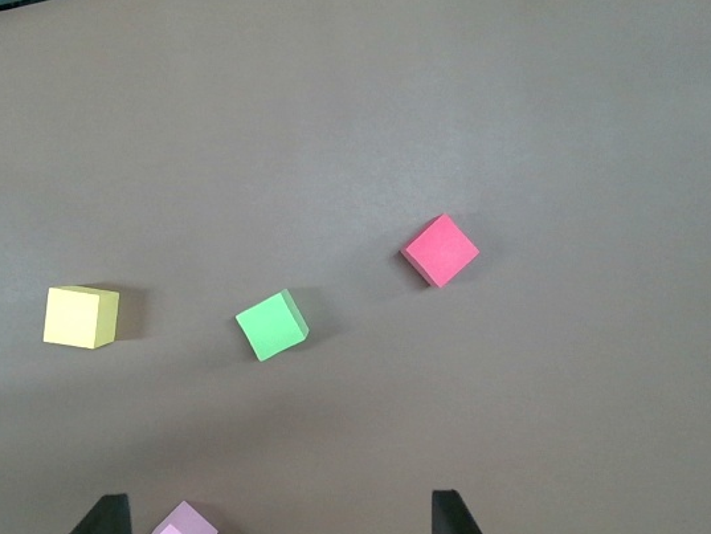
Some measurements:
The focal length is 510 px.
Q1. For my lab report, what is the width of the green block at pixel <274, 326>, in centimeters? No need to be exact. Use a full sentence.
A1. The green block at pixel <274, 326> is approximately 6 cm in width.

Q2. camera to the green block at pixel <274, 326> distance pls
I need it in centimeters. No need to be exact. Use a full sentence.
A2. The camera sees the green block at pixel <274, 326> at a depth of 58 cm.

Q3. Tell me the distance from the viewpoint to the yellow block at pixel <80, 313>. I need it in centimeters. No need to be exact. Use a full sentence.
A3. The yellow block at pixel <80, 313> is at a depth of 59 cm.

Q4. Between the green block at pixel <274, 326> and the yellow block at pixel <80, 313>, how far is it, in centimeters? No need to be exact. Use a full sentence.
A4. The direct distance between the yellow block at pixel <80, 313> and the green block at pixel <274, 326> works out to 23 cm.

